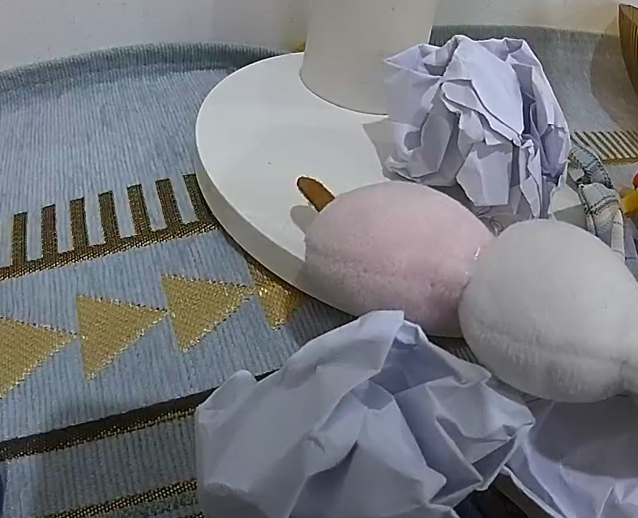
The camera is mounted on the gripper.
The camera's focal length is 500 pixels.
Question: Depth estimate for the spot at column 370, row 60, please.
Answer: Maybe 6.6 inches.

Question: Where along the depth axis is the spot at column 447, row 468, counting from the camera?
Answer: It's about 2.9 inches away.

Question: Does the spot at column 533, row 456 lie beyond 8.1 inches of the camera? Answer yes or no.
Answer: no

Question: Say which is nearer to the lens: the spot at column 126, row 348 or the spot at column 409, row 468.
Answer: Looks like the spot at column 409, row 468.

